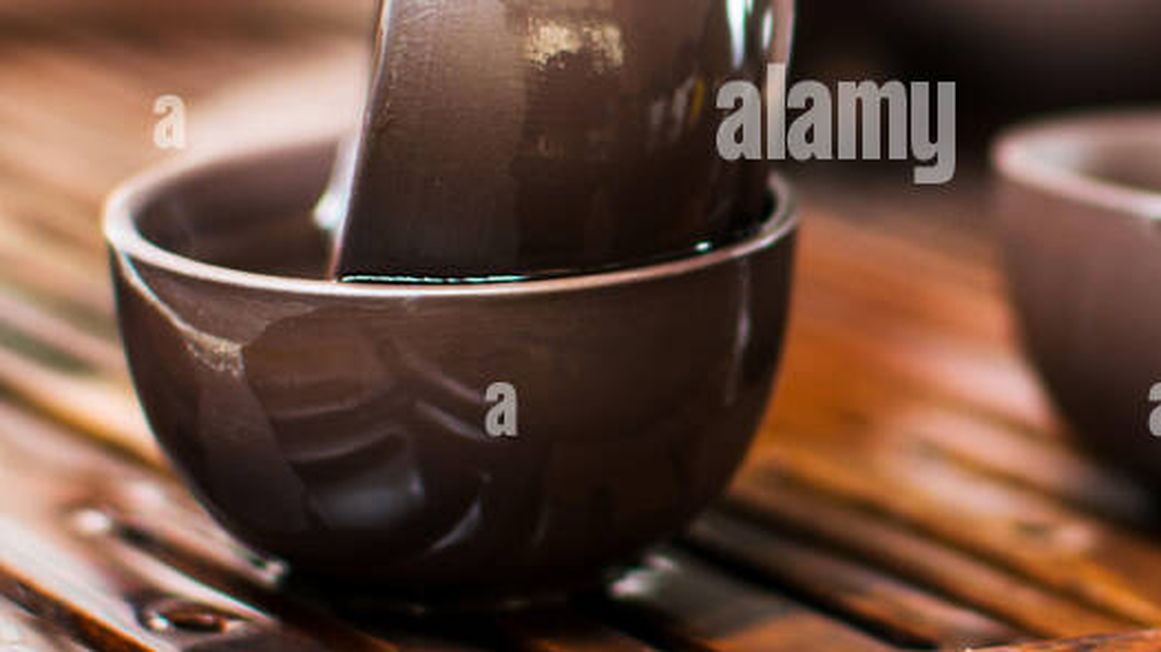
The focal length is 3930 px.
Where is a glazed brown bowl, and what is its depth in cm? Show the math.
Position in the image: (434, 385)
Opposite edges: (124, 341), (750, 438)
Size in pixels = √((750 − 124)² + (438 − 341)²) = 633 px
Physical size ≈ 5.9 cm
Distance from the camera = focal length × physical size ÷ size in pixels = 3930 × 5.9 ÷ 633 = 36.6 cm
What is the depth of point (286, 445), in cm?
36.1
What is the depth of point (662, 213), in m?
0.37
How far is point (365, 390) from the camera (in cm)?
35.7
